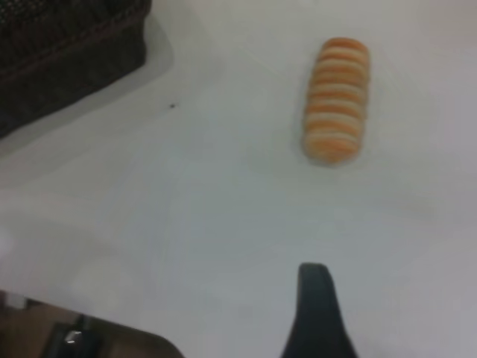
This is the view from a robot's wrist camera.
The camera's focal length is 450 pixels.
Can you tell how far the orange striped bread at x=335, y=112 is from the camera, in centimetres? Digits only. 45.7
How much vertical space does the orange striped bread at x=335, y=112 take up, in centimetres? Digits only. 4.5
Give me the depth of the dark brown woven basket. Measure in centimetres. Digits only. 44.7
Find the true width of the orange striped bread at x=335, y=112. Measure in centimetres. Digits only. 5.9
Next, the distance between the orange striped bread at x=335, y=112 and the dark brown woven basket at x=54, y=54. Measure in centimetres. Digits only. 28.3
